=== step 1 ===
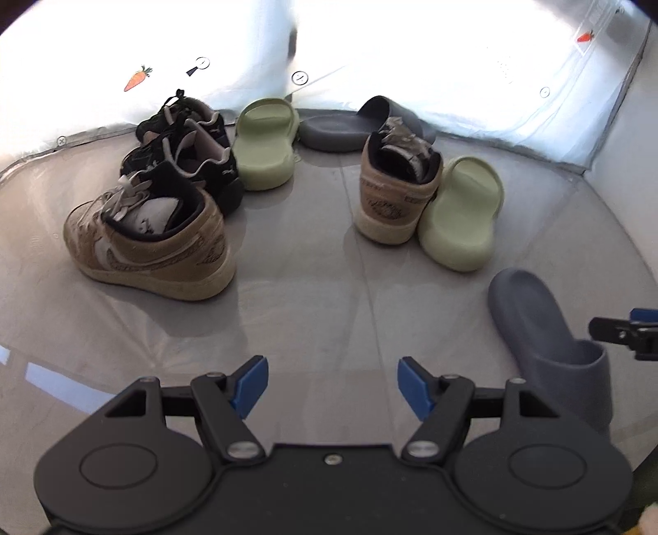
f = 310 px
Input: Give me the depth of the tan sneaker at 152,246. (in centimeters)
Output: approximately 21 cm
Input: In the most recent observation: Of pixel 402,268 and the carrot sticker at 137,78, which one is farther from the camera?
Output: the carrot sticker at 137,78
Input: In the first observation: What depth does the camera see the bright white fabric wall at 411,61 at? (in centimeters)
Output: approximately 44 cm
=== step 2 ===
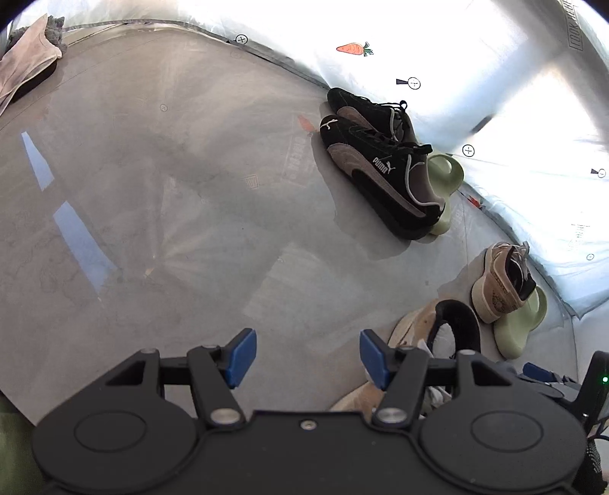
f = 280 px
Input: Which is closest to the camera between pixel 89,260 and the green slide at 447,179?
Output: pixel 89,260
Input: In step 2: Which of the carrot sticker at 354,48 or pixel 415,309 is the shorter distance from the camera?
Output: pixel 415,309
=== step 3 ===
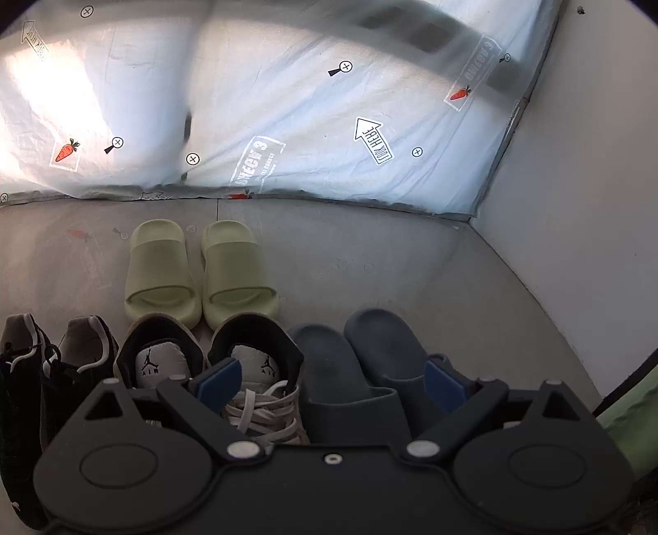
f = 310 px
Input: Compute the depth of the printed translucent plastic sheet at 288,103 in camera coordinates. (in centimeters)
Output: approximately 55 cm
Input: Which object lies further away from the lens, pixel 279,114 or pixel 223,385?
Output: pixel 279,114
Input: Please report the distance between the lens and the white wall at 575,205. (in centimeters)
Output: approximately 59 cm
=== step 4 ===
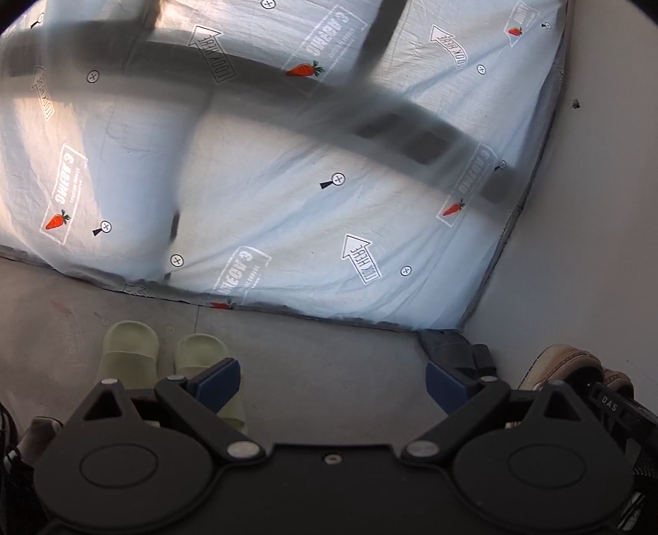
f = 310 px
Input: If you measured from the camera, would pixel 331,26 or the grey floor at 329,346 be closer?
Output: pixel 331,26
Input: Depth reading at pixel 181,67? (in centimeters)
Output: approximately 40 cm
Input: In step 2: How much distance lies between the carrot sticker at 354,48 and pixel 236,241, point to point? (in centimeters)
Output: approximately 47 cm
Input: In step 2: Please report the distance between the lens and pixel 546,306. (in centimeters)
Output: approximately 42 cm
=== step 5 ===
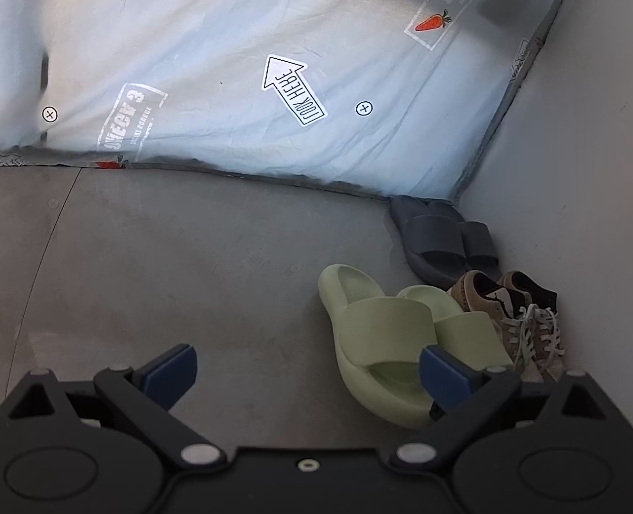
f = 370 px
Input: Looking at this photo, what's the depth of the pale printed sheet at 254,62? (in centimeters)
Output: approximately 50 cm
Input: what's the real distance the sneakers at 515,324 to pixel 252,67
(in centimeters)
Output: approximately 53 cm
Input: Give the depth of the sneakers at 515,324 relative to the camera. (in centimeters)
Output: approximately 45 cm
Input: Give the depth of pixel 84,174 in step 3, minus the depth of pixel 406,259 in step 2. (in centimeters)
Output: 10 cm
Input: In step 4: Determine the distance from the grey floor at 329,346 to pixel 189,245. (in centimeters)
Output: approximately 37 cm
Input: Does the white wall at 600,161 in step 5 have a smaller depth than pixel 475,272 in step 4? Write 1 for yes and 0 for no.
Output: 1
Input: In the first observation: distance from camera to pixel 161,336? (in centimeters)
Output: approximately 25 cm
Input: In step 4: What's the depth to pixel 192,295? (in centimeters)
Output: approximately 63 cm
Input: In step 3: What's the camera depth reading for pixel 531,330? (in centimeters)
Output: approximately 60 cm
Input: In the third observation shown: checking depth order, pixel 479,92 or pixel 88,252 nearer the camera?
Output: pixel 88,252
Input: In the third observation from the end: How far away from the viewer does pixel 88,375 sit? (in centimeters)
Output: approximately 21 cm
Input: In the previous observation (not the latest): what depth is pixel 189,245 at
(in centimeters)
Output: approximately 58 cm
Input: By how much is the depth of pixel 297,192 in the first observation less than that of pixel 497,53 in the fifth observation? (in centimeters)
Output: 17 cm
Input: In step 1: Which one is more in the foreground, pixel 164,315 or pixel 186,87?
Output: pixel 164,315
